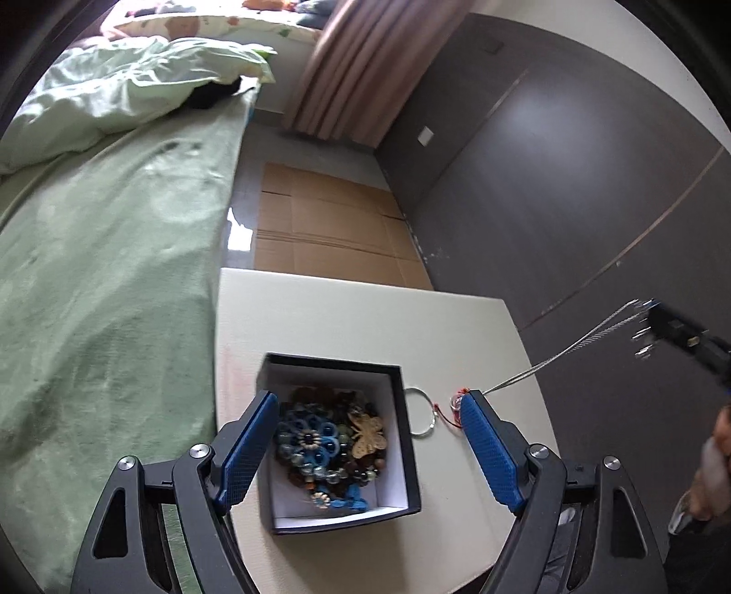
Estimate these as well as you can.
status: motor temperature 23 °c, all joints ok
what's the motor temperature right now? the motor temperature is 23 °c.
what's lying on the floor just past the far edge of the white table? it's a flattened piece of brown cardboard.
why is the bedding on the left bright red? it's not red, it's pale green.
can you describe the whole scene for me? it's a bedroom with a bed on the left, a dark wall on the right and a pinkish-brown curtain at the back. in front is a white tabletop holding an open box of beaded jewelry, with a bracelet and red cord beside it. another gripper on the right is holding up some silvery strands.
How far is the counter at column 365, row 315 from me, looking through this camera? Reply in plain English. 29.9 cm, roughly.
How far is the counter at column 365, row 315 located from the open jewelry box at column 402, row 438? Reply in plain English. My estimate is 14.4 cm.
